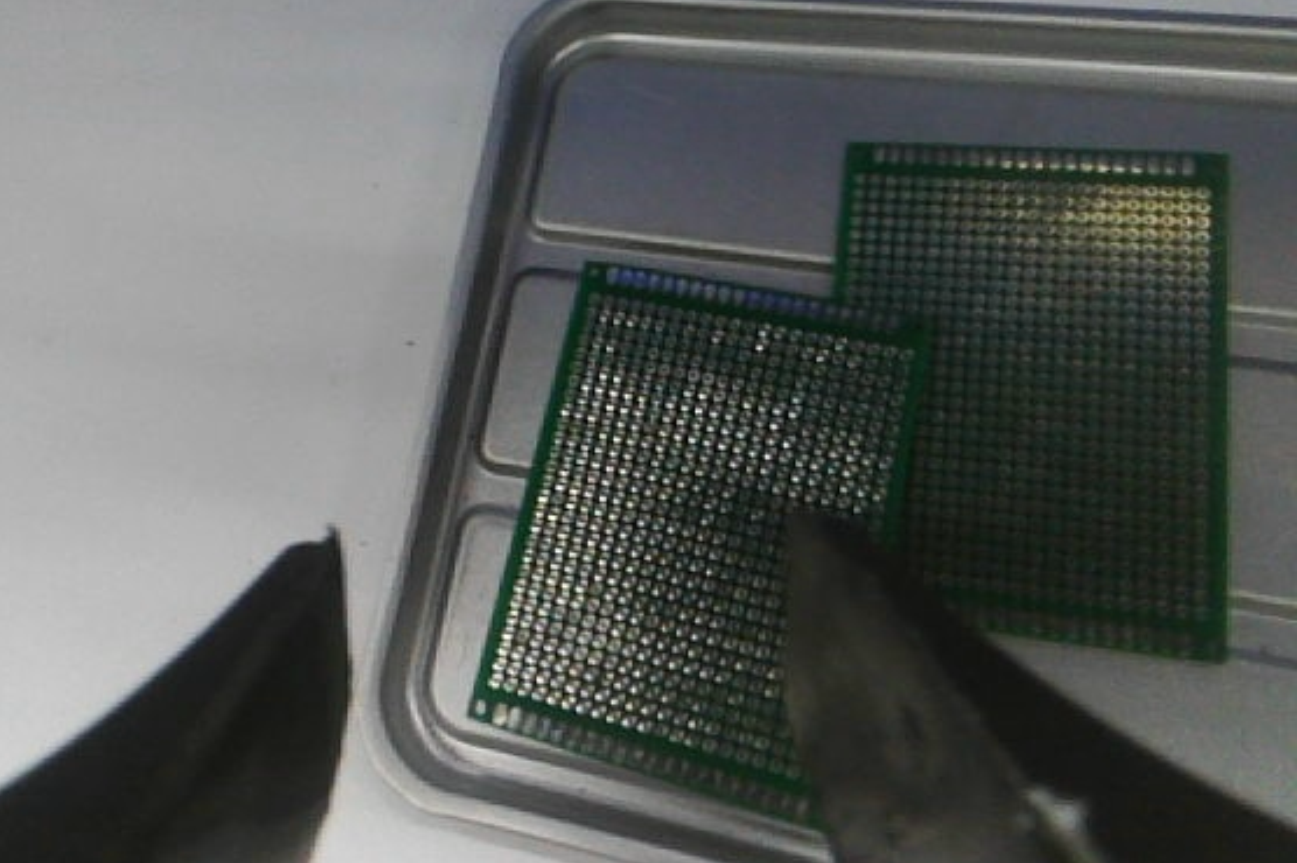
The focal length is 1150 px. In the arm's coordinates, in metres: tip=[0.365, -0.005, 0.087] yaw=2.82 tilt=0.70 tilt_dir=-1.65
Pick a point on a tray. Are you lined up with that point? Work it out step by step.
Tray: at (672, 129)
Going straight down, the gripper lands at: (670, 640)
Gap right in the picture ≈ 0.005 m
Gap up in the picture ≈ 0.092 m
Picture right, in the arm's axes = (cos(yaw), sin(yaw)) = (cos(2.82), sin(2.82)) = (-0.949, 0.316)
Picture up, in the arm's axes = (-sin(yaw), cos(yaw)) = (-0.316, -0.949)
Move = gap right × picture right + gap up × picture up = 0.005 × (-0.949, 0.316) + 0.092 × (-0.316, -0.949) = (-0.034, -0.086) m
New position = tip + move = (0.365, -0.005) + (-0.034, -0.086) = (0.331, -0.091) m
Length of the move = √((-0.034)² + (-0.086)²) = 0.092 m
Lined up (within 0.02 m)? 0.092 ≥ 0.02, so no
